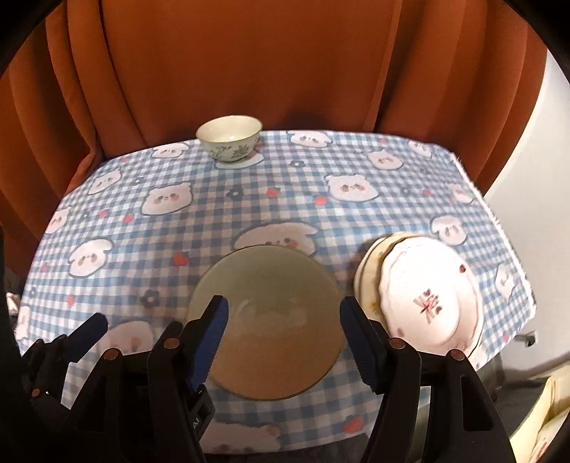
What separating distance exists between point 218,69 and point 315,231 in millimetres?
382

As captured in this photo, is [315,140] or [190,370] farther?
[315,140]

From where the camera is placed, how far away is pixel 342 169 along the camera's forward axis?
0.41m

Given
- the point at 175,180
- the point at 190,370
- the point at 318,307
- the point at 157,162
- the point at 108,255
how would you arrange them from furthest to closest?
1. the point at 157,162
2. the point at 175,180
3. the point at 108,255
4. the point at 318,307
5. the point at 190,370

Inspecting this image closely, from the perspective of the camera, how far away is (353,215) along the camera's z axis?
0.34 metres

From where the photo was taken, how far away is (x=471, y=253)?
31.3 cm

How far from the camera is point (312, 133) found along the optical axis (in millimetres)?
482

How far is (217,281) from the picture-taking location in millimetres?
175

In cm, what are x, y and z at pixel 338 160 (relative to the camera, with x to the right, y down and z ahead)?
(11.7, -17.7, 43.2)

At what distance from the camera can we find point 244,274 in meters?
0.18

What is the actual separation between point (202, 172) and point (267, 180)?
12.9 centimetres

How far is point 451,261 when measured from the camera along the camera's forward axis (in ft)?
0.80

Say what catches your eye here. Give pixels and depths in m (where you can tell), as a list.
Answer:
- small floral bowl (230, 141)
- table (356, 167): 0.422 m
- orange curtain (249, 64): 0.332 m
- pale green bowl (267, 321): 0.166 m
- white wall (534, 160)

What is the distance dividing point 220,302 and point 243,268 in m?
0.07

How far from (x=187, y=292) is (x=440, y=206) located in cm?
49.7

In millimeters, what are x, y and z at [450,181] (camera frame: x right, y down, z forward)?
(447, -167, 446)

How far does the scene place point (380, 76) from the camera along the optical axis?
35.7cm

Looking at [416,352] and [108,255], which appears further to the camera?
[108,255]
